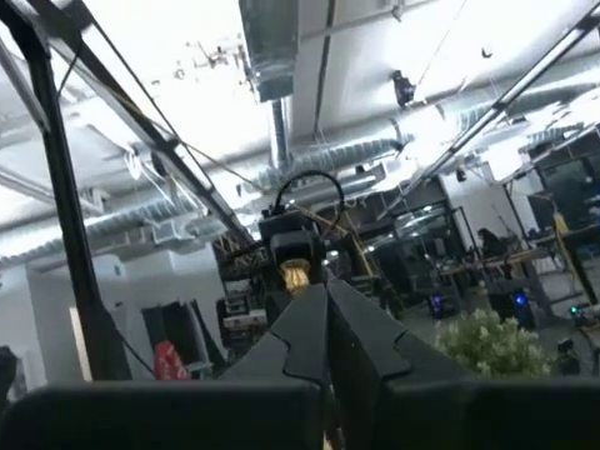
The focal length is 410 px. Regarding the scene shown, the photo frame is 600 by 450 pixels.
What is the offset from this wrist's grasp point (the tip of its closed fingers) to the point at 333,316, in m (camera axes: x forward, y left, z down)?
(-0.020, 0.000, 0.001)

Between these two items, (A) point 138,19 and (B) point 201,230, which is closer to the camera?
(A) point 138,19

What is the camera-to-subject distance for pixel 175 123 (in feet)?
11.685

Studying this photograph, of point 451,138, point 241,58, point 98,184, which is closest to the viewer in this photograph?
point 241,58

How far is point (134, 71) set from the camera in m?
2.878

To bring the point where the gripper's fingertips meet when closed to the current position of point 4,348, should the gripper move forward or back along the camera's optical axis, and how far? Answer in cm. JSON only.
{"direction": "forward", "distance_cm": 71.3}

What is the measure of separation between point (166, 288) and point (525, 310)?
441.1cm

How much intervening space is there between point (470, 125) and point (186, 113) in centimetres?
349.3

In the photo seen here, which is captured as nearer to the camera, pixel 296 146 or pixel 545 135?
pixel 296 146

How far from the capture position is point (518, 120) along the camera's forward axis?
5.259 meters

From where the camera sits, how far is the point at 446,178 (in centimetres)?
568.4

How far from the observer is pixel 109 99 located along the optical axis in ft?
9.524

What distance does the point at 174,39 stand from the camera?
106.65 inches

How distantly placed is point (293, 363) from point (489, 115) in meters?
5.562

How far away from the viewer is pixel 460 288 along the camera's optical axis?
537.6 cm

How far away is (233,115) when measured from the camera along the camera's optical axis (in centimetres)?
374.6

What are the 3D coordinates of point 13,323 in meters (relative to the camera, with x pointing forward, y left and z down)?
(4.389, 3.203, 1.096)

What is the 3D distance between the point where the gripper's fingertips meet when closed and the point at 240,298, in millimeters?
351

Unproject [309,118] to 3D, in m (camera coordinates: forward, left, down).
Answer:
(4.374, -0.095, -1.146)

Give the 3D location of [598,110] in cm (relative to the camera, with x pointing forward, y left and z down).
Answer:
(540.5, -390.3, -149.8)

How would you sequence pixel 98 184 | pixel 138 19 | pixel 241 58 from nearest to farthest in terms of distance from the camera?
pixel 138 19 → pixel 241 58 → pixel 98 184

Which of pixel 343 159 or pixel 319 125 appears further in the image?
pixel 343 159

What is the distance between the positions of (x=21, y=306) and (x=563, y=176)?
22.101 feet

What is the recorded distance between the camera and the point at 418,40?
12.214 ft

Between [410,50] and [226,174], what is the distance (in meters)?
2.320

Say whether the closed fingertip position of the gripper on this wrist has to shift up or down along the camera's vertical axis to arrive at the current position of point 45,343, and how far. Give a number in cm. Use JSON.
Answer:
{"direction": "down", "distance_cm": 130.0}

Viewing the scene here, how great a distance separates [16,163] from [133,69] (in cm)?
159.9
